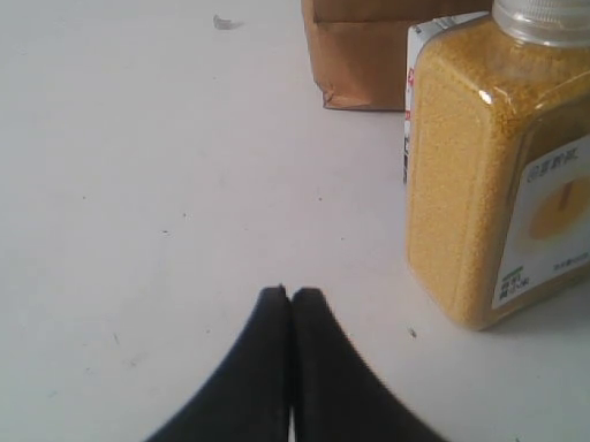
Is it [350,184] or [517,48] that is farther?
[350,184]

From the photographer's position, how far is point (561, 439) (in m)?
0.203

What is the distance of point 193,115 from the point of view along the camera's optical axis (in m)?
0.367

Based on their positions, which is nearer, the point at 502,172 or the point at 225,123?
the point at 502,172

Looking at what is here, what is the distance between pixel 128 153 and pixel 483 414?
0.785 ft

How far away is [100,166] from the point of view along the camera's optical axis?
0.335 meters

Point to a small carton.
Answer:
(414,52)

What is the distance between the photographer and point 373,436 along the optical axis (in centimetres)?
6.9

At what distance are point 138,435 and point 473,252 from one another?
0.450 ft

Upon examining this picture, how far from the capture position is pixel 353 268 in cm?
26.3

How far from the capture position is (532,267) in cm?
21.6

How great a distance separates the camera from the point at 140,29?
0.468 meters

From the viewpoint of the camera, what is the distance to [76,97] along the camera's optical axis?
0.395m

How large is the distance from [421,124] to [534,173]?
0.041 m

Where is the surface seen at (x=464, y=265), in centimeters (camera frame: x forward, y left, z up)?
(20.7, -6.1, -1.6)

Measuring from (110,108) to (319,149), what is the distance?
0.154 metres

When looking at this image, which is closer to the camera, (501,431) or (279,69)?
(501,431)

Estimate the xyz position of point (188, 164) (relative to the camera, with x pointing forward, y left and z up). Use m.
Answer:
(0.330, 0.063, 0.033)
